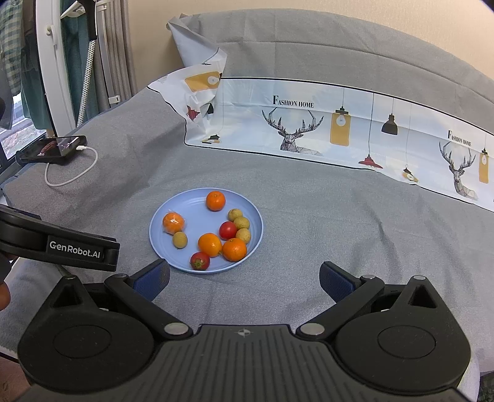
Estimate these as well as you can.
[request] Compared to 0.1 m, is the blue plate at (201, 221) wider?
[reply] yes
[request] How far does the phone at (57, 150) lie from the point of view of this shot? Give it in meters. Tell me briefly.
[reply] Approximately 0.303 m.
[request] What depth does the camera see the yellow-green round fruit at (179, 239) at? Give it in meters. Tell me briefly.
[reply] It's 0.369 m away.
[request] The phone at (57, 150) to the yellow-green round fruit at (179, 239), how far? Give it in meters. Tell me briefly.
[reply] 0.283 m or so.
